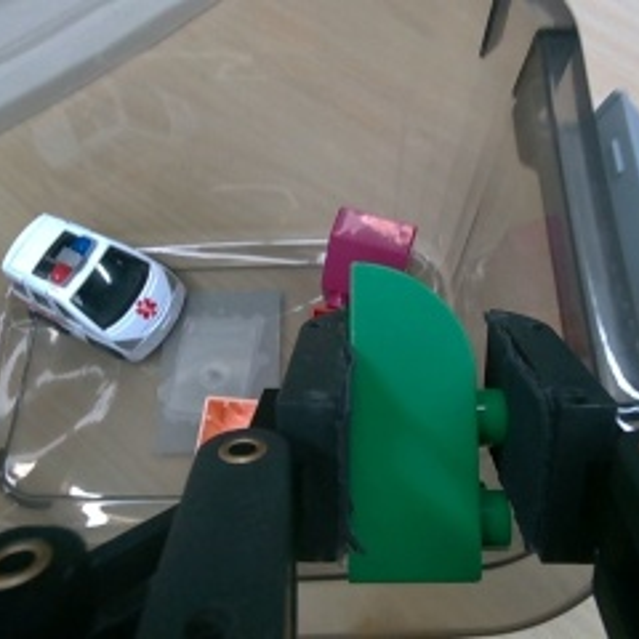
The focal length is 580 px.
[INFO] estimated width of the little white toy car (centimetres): 4
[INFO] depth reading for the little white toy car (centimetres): 22
